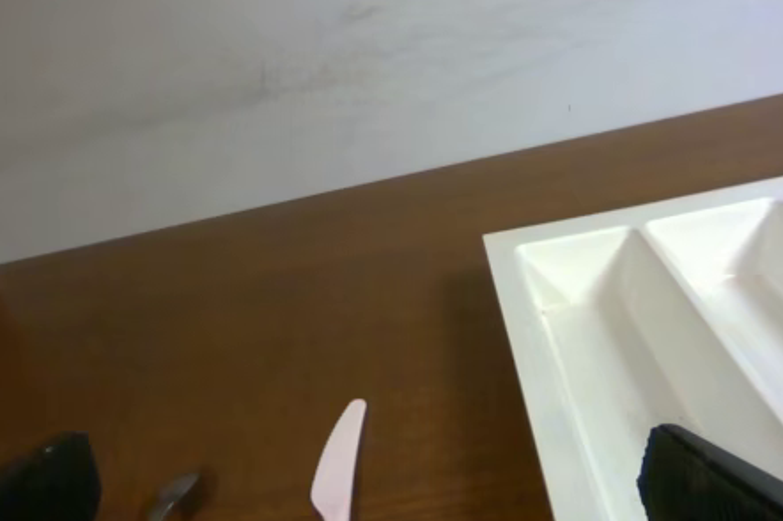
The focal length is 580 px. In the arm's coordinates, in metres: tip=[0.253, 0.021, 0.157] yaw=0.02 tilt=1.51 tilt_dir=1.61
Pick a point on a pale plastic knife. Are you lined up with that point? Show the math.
Pale plastic knife: at (330, 493)
Going straight down, the gripper lands: below the picture
Offset right in the picture ≈ -0.063 m
Offset up in the picture ≈ 0.125 m
Picture right, in the arm's axes = (cos(yaw), sin(yaw)) = (cos(0.02), sin(0.02)) = (1.000, 0.020)
Picture up, in the arm's axes = (-sin(yaw), cos(yaw)) = (-0.020, 1.000)
Move = offset right × picture right + offset up × picture up = -0.063 × (1.000, 0.020) + 0.125 × (-0.020, 1.000) = (-0.066, 0.124) m
Target = tip + move = (0.253, 0.021) + (-0.066, 0.124) = (0.187, 0.145) m
Length of the move = √((-0.066)² + 0.124²) = 0.140 m
Lined up (within 0.02 m)? 0.140 ≥ 0.02, so no
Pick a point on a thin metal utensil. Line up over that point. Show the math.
Thin metal utensil: at (178, 489)
Going straight down, the gripper lands: below the picture
Offset right in the picture ≈ -0.147 m
Offset up in the picture ≈ 0.139 m
Picture right, in the arm's axes = (cos(yaw), sin(yaw)) = (cos(0.02), sin(0.02)) = (1.000, 0.020)
Picture up, in the arm's axes = (-sin(yaw), cos(yaw)) = (-0.020, 1.000)
Move = offset right × picture right + offset up × picture up = -0.147 × (1.000, 0.020) + 0.139 × (-0.020, 1.000) = (-0.150, 0.136) m
Target = tip + move = (0.253, 0.021) + (-0.150, 0.136) = (0.103, 0.157) m
Length of the move = √((-0.150)² + 0.136²) = 0.202 m
Lined up before moving (within 0.02 m)? 0.202 ≥ 0.02, so no
